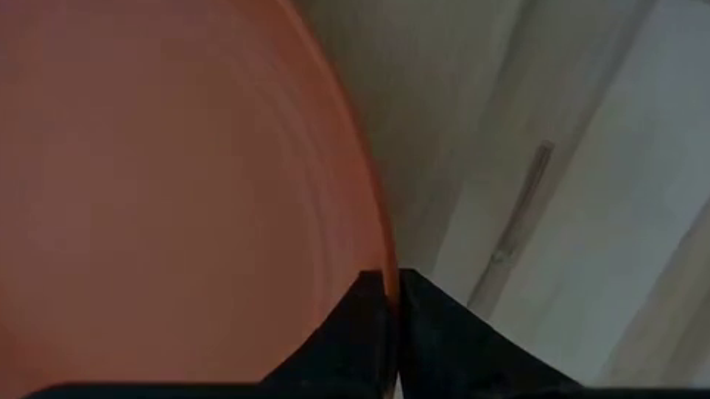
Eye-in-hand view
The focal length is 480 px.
1. Where along the depth axis is the point at (567, 153), counting from the camera? Answer in inches.
About 6.1 inches.
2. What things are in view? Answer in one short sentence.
An orange plate-like object, a wood-patterned surface and the dark gripper fingers are in view.
3. closer to camera: the point at (668, 354) or the point at (99, 50)?
The point at (99, 50).
4. how far away is the point at (314, 314) from the camera in this shot
Answer in inches.
About 5.1 inches.
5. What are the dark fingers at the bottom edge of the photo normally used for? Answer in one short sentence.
They are used to grip and hold objects.
6. distance from camera to the orange plate at (99, 167)? Answer in inches.
About 5.8 inches.
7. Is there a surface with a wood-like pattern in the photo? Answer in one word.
Yes
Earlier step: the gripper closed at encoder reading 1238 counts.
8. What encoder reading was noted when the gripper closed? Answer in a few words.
1238 counts
